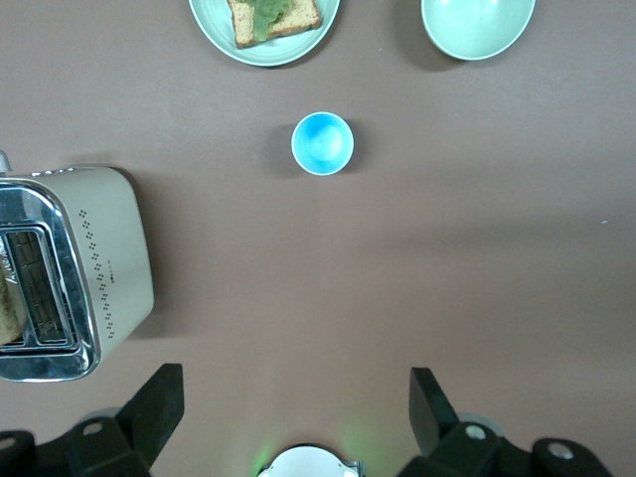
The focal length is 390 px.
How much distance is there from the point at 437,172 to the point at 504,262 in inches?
7.17

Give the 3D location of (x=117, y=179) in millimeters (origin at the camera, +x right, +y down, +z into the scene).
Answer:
(-289, -90, 543)

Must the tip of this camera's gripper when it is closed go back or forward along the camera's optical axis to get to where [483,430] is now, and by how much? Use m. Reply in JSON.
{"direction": "back", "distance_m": 0.058}

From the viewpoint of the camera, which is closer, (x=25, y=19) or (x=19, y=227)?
(x=19, y=227)

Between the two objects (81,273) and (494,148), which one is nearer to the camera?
(81,273)

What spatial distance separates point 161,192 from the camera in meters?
0.585

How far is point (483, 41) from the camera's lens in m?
0.496

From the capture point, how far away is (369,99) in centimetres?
54.3

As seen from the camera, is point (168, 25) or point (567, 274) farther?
point (567, 274)

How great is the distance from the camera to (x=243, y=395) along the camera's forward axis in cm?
68.2

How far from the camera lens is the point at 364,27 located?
517 millimetres

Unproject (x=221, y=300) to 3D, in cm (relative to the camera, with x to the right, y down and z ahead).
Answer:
(-16.4, 9.5, 63.2)

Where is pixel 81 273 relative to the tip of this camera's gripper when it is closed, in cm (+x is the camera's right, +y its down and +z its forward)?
(-26.4, -2.7, 27.5)

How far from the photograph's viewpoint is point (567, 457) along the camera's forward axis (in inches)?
3.69

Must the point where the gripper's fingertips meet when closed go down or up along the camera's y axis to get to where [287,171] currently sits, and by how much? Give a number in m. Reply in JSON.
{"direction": "up", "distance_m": 0.168}

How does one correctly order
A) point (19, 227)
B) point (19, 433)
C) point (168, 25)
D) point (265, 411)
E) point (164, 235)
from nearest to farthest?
point (19, 433)
point (19, 227)
point (168, 25)
point (164, 235)
point (265, 411)

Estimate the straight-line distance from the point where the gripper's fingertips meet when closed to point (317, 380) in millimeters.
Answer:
537

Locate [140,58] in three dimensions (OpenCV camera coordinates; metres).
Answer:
(-0.252, -0.258, 0.533)

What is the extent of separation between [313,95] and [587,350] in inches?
24.04

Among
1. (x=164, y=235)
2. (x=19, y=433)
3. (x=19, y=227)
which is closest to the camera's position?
(x=19, y=433)

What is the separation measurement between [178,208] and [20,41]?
1.002ft

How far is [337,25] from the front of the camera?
517 mm

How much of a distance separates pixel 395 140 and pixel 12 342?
55.9cm

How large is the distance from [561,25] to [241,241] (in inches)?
21.26

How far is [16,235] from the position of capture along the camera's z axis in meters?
0.423

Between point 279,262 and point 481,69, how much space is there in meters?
0.404

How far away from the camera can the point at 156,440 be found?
128mm
